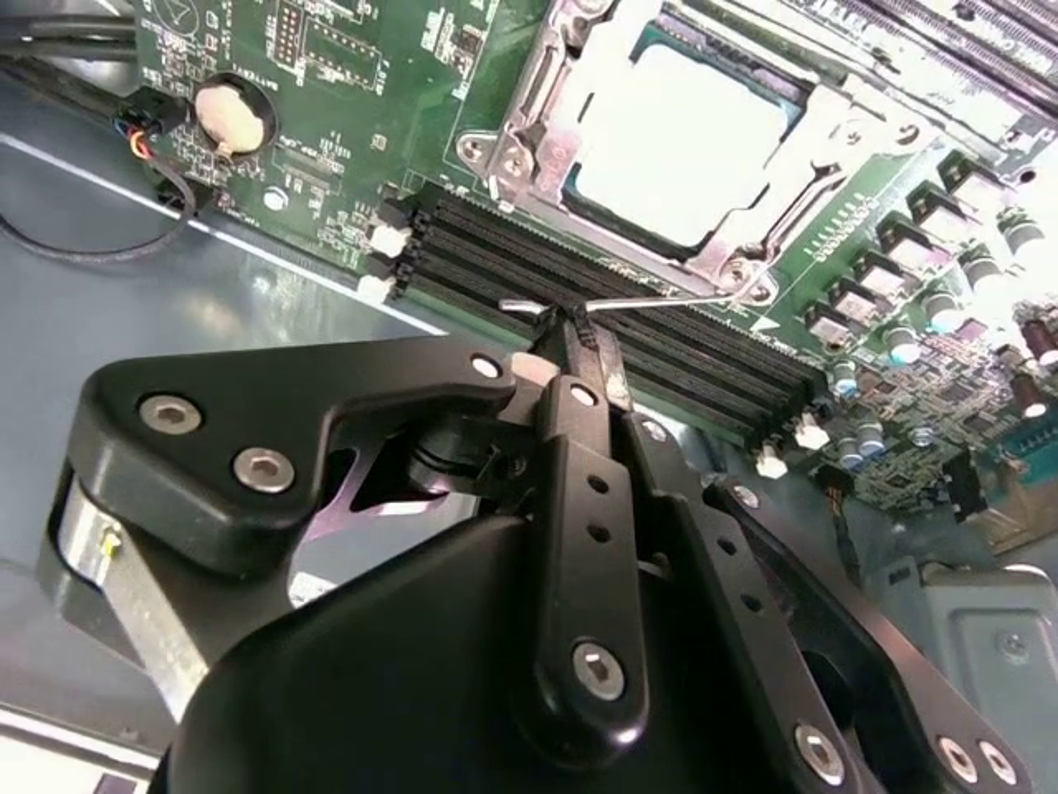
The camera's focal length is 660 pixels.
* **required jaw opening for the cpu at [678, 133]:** 5 centimeters
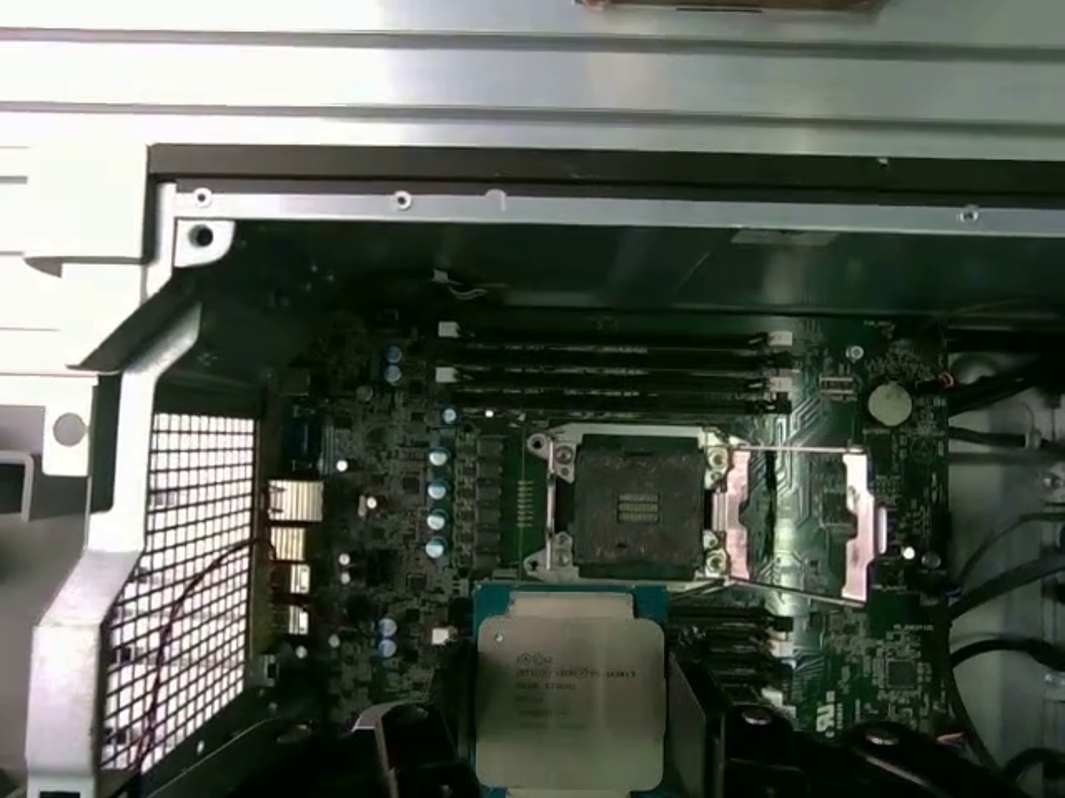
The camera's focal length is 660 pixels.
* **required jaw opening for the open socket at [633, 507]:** 7 centimeters
